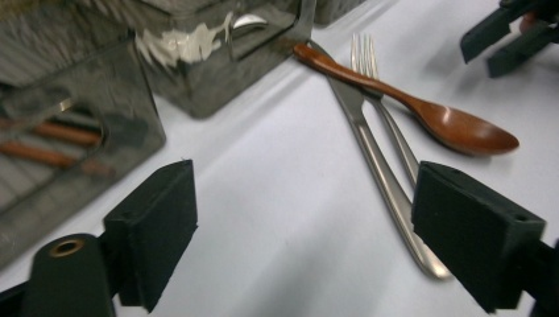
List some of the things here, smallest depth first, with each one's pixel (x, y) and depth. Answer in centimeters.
1. gray transparent plastic bin: [17, 218], 12.9 cm
2. gray transparent plastic bin: [198, 56], 17.1 cm
3. brown wooden spoon: [462, 131], 20.2 cm
4. silver metal knife: [351, 99], 22.7 cm
5. silver metal fork: [363, 56], 27.3 cm

